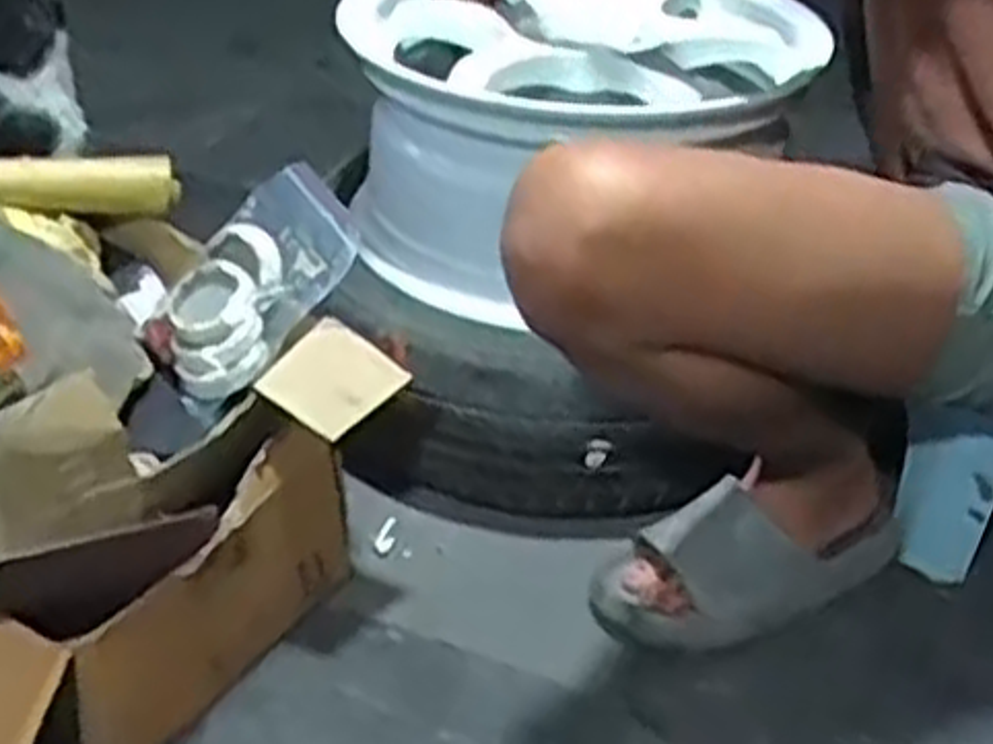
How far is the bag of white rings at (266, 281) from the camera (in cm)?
103.6
